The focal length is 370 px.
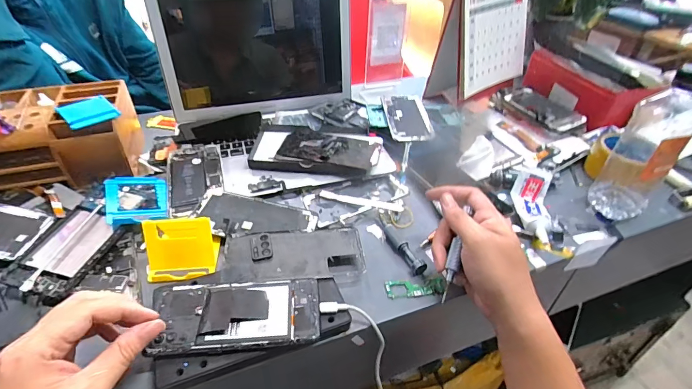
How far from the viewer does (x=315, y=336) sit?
0.34m

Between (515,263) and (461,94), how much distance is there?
43.6 cm

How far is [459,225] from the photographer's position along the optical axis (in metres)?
0.39

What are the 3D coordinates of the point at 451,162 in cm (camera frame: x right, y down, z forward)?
(16.6, -5.0, 58.1)

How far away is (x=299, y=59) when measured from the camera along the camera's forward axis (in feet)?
7.47

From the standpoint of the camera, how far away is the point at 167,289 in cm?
37.6

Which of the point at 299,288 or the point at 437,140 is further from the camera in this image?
the point at 437,140

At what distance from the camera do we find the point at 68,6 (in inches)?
30.70

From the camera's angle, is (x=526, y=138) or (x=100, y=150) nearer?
(x=100, y=150)

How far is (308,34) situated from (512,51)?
5.818 feet

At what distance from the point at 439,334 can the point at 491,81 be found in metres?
0.56

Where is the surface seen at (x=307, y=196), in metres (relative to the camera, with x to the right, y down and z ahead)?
(-0.055, 0.002, 0.527)

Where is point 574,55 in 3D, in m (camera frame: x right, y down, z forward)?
(0.456, -0.278, 0.742)

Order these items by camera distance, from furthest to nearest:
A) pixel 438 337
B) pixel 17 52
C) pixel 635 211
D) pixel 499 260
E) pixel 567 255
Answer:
pixel 438 337 > pixel 17 52 > pixel 635 211 > pixel 567 255 > pixel 499 260

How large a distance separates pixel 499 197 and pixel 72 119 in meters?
0.58

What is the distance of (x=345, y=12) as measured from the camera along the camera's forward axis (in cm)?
64.6

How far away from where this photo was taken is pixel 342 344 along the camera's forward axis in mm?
744

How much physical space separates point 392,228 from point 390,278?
0.237 ft

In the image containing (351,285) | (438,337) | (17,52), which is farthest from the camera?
(438,337)

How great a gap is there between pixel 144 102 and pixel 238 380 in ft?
2.37

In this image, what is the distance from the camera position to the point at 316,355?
0.75 meters

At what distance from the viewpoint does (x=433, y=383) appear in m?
0.76
